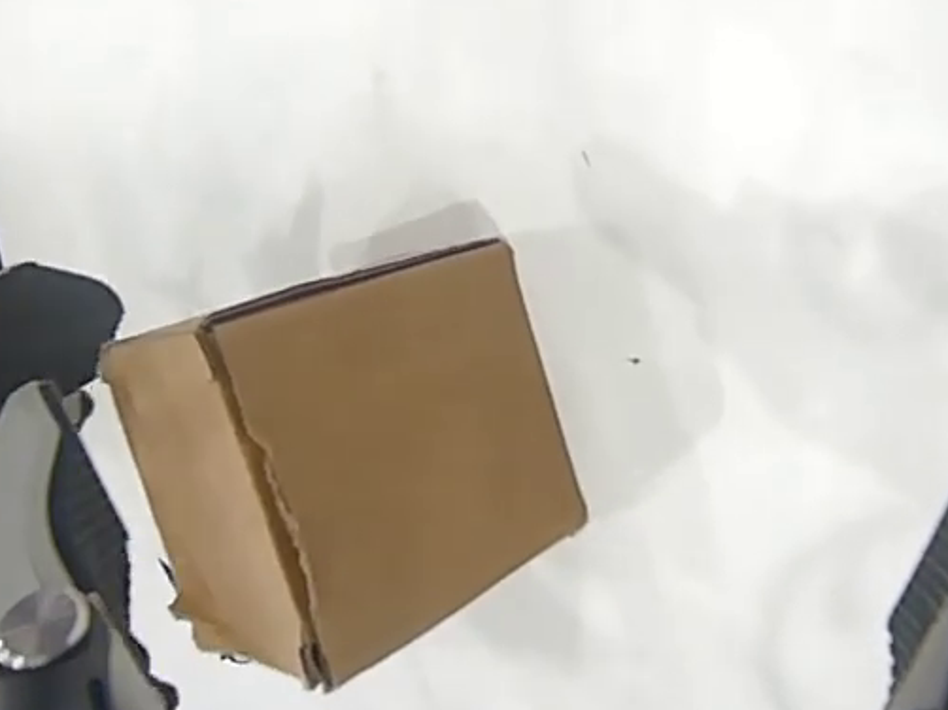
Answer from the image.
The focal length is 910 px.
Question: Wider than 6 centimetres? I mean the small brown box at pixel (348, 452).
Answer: yep

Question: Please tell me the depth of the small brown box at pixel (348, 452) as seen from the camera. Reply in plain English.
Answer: The z-distance from the camera to the small brown box at pixel (348, 452) is 19.3 centimetres.

